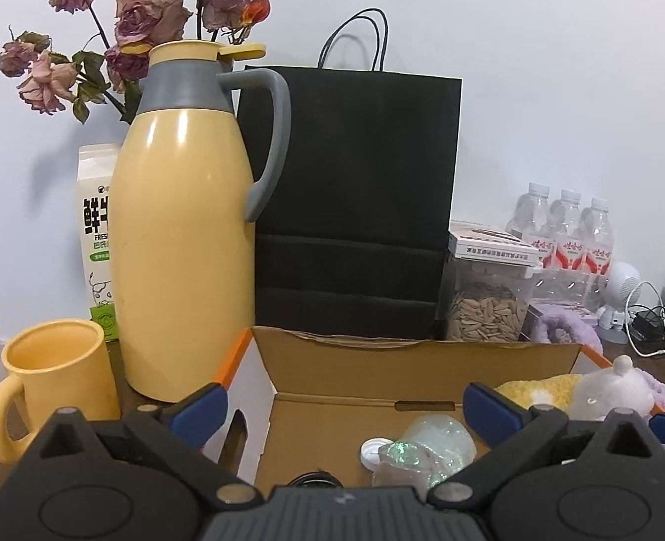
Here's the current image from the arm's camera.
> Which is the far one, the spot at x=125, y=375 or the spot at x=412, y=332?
spot at x=412, y=332
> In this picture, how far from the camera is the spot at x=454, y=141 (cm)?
37.8
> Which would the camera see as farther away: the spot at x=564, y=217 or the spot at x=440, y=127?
spot at x=564, y=217
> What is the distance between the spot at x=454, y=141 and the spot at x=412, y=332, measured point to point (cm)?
23.0
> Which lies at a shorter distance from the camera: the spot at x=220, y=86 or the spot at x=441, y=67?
spot at x=220, y=86
